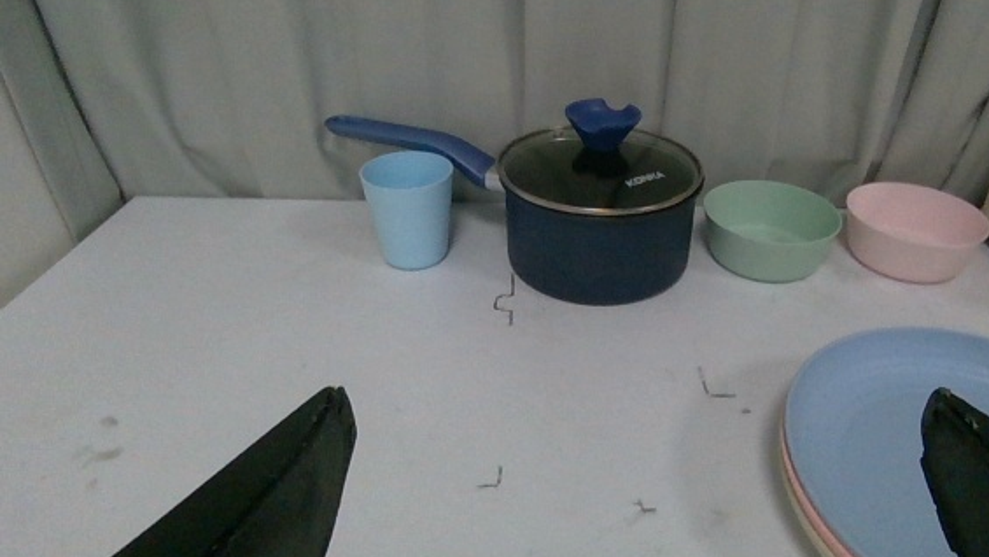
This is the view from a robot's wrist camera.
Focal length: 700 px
Prompt: lateral/vertical alignment correction for the light blue plate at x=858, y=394
Measure in metres.
Response: 0.187 right; 0.243 down

Prompt: Along the approach direction, how far is the light blue plate past the fingertips (metres)? Number only.
Response: 0.269

